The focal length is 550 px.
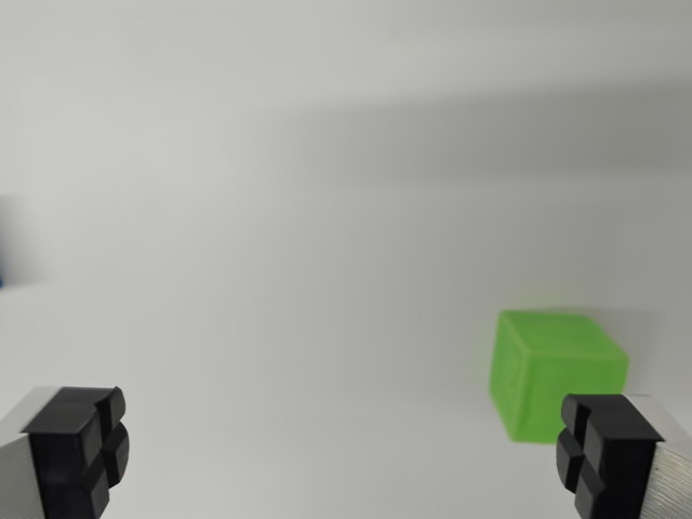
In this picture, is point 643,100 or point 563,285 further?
point 563,285

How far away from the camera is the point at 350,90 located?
0.958 feet

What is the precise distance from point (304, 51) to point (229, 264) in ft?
0.41

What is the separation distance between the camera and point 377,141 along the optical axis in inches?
11.79

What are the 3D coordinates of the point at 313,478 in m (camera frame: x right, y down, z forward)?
(-0.027, 0.144, 0.364)

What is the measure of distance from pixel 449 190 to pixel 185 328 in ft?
0.58

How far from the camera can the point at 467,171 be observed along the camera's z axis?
304 mm

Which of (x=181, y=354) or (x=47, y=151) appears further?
(x=181, y=354)

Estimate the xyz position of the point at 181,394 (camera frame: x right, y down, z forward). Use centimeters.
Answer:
(-10.9, 8.4, 34.6)

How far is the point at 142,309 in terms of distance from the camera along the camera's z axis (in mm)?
330

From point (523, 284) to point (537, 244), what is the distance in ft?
0.08

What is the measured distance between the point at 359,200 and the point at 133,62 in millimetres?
139

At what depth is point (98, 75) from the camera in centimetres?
29.2

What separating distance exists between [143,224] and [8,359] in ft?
0.41

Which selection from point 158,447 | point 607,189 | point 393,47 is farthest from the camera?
point 158,447

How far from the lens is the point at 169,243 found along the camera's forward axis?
0.32 meters

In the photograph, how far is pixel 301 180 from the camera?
12.06 inches

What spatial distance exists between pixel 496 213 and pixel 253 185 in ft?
0.45

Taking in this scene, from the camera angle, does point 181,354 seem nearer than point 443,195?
No

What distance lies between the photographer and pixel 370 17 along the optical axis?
282mm

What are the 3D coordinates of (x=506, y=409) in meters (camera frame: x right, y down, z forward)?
(0.084, 0.082, 0.304)

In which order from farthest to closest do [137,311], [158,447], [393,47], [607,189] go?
1. [158,447]
2. [137,311]
3. [607,189]
4. [393,47]

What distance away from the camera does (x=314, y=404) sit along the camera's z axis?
0.35m
